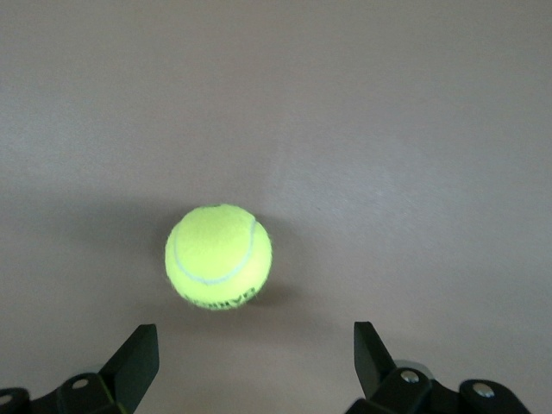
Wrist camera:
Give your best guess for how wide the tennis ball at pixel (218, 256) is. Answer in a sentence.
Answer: The tennis ball at pixel (218, 256) measures 6.4 centimeters across.
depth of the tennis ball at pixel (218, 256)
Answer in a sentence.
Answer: The tennis ball at pixel (218, 256) has a depth from the camera of 18.7 centimeters.
